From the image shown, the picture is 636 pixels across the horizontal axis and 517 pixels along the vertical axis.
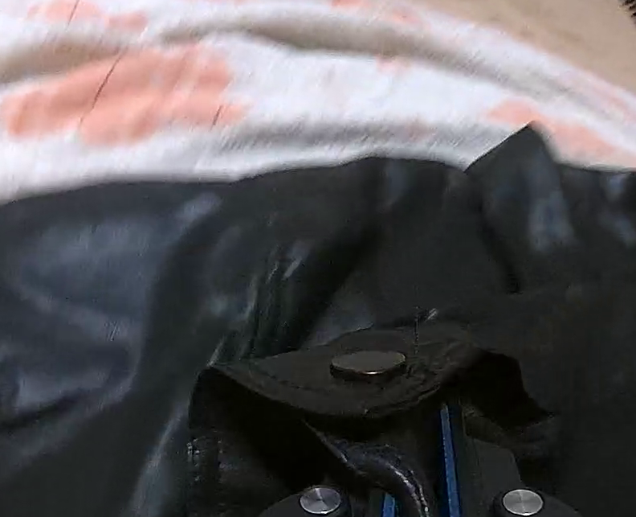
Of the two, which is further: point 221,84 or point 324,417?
point 221,84

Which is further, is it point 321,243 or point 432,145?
point 432,145

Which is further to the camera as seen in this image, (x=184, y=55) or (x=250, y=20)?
(x=250, y=20)

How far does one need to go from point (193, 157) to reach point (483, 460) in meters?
0.204

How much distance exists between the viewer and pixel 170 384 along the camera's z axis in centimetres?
13.9

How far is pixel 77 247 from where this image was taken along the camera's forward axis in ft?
0.543

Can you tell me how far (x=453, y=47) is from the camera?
387 millimetres

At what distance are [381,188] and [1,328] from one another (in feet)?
0.552

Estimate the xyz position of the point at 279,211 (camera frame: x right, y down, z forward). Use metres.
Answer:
(-0.015, -0.017, 0.182)

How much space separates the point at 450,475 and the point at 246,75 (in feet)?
0.871

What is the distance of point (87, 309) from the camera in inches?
5.94

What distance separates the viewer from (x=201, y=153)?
0.246 m

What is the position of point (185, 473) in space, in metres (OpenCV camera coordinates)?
(-0.038, 0.056, 0.122)

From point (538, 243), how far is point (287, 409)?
0.587ft

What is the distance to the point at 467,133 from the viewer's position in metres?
0.317

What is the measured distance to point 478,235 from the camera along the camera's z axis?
0.230 m

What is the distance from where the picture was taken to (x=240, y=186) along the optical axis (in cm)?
19.3

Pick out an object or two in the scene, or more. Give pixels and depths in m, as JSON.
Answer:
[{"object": "black leather jacket", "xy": [18, 338], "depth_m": 0.138}, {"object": "metal snap button", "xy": [368, 368], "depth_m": 0.101}]
